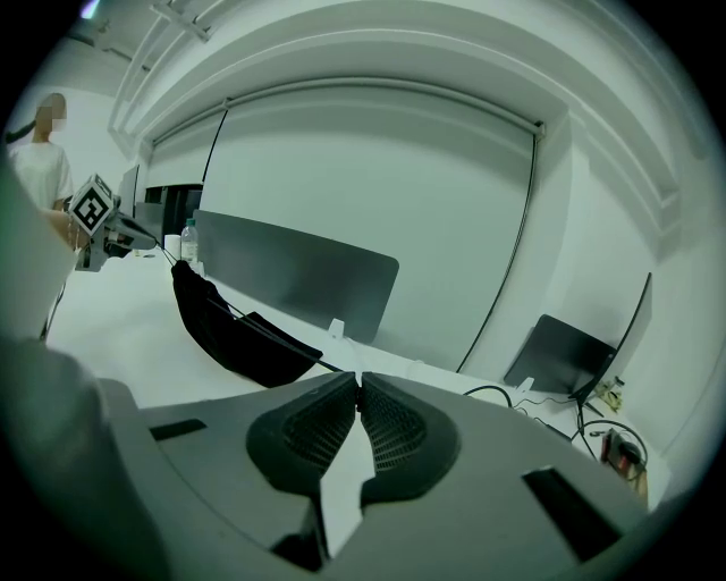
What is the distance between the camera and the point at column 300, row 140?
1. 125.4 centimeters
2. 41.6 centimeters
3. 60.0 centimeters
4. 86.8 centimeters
3
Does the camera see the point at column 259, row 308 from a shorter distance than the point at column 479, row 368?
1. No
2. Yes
2
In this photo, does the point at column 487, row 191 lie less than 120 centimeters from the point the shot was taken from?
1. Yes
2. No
1
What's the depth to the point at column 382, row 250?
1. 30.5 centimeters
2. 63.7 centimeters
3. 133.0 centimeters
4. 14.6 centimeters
2
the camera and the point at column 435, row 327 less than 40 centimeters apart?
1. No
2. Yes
1
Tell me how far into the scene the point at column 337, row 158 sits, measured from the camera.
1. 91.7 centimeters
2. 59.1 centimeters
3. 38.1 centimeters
2
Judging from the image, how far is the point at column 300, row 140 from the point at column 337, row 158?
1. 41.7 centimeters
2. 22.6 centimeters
2
